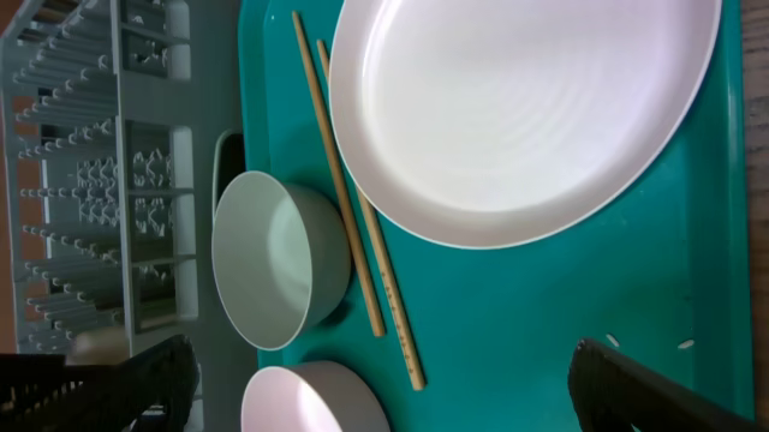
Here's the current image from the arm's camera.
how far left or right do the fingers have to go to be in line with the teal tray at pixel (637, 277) 11.0 cm right to line up with the teal tray at pixel (637, 277).
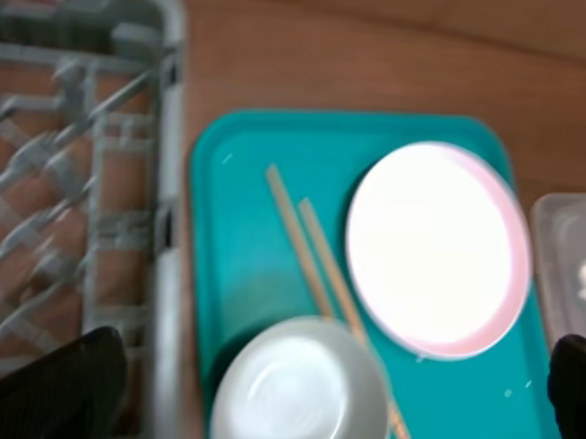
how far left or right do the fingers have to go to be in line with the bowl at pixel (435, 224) 8.7 cm right to line up with the bowl at pixel (435, 224).
